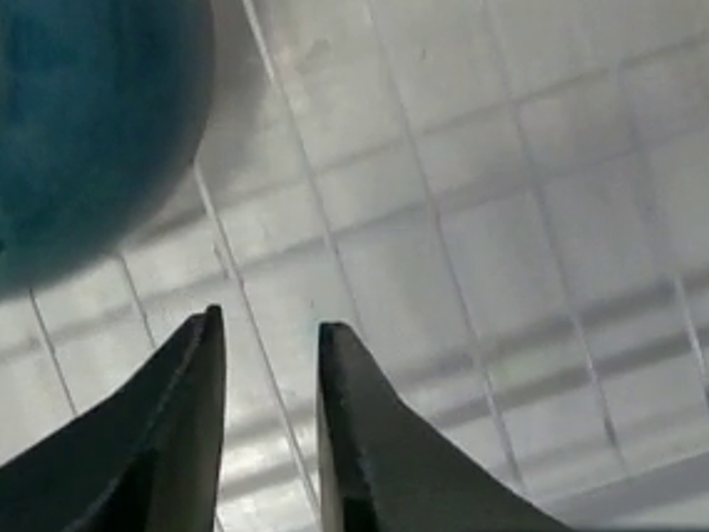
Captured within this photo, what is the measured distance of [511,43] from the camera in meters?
0.277

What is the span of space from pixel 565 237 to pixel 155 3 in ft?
0.467

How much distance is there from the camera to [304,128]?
283 mm

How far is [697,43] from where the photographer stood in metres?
0.276

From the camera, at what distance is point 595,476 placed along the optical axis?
30.1cm

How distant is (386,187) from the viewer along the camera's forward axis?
28.6 centimetres

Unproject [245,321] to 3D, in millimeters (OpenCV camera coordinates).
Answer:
(-33, 17, 295)

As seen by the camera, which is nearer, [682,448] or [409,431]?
[409,431]

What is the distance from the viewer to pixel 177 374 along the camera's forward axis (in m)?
0.132

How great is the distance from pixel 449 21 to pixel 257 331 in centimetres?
10.7

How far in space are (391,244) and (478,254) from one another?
0.084 feet

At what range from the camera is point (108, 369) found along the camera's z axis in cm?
29.8

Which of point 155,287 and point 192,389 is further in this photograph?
point 155,287

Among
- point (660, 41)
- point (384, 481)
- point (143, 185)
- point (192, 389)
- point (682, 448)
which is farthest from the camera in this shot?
point (682, 448)

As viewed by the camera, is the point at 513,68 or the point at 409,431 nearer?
the point at 409,431

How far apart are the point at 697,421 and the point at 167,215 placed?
0.170 m

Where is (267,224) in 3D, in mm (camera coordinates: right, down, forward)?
(-26, -12, 288)

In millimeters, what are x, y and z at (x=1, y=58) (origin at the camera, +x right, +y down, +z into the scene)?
(-64, -38, 173)

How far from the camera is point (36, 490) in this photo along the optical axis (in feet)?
0.268

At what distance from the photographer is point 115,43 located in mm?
191

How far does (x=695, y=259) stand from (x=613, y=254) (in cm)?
2.4

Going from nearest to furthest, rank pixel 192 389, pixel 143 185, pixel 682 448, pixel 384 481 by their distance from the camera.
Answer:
pixel 384 481, pixel 192 389, pixel 143 185, pixel 682 448

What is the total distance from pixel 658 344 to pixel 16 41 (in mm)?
203
